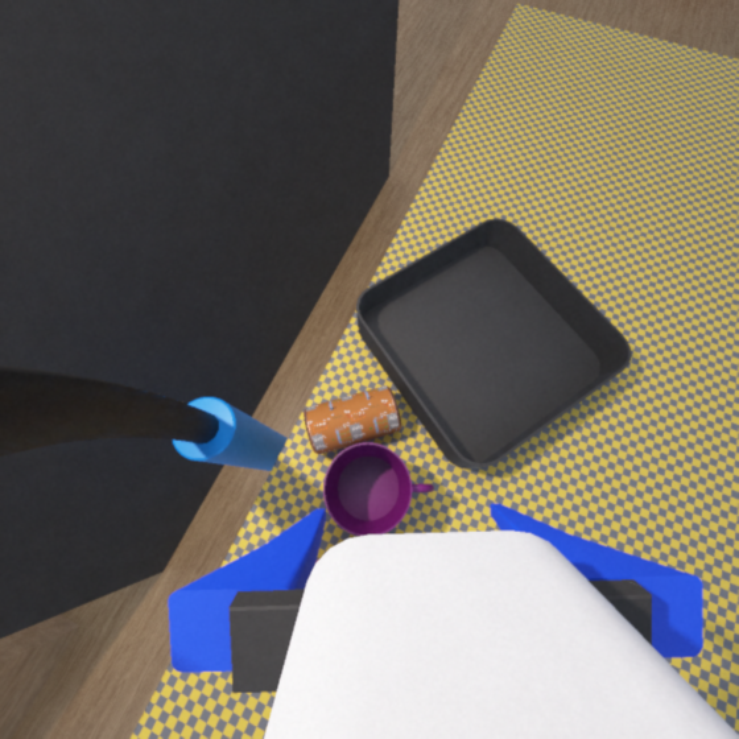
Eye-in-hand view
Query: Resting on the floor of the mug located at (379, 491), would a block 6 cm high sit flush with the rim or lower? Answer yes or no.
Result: yes
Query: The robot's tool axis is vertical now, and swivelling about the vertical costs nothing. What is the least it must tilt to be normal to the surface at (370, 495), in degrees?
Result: 0
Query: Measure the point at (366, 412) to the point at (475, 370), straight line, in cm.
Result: 19
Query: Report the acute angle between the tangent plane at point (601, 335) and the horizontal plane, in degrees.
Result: 90
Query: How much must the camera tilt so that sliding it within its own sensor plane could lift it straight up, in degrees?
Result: 71
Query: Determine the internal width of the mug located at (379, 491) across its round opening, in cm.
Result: 9
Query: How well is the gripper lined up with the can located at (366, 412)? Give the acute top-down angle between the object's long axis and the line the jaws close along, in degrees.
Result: 14
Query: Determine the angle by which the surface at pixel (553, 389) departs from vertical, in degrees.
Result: 90
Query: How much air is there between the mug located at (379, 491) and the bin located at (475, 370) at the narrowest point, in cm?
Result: 5
